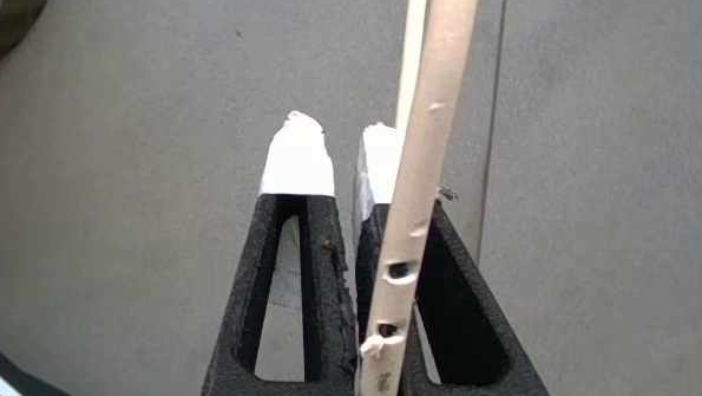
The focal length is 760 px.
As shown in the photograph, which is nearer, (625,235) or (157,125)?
(157,125)

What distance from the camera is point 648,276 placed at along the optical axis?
29.31 inches

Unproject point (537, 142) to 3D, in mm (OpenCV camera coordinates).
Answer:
(162, -50, 700)

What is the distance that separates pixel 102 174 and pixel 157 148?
0.053 m

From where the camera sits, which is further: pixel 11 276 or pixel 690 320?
pixel 690 320

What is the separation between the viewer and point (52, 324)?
665mm

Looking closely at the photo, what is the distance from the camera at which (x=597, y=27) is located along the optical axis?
2.253 ft

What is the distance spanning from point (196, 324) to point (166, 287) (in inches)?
1.70

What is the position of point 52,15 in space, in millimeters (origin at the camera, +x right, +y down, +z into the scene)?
(-249, -151, 614)

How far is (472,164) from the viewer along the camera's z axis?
2.280 feet

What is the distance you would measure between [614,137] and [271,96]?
309 mm

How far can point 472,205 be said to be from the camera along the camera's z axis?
2.300 ft

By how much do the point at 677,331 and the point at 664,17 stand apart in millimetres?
293

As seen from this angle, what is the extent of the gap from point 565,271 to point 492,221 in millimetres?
86

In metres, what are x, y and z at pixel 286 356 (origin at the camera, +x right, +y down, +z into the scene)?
(-0.060, 0.141, 0.693)

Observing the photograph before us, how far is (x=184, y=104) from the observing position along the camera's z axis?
0.646 m

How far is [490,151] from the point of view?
27.38 inches

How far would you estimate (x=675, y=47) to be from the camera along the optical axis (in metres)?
0.702

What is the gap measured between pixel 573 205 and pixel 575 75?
0.383 feet

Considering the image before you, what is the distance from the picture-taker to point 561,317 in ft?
2.422
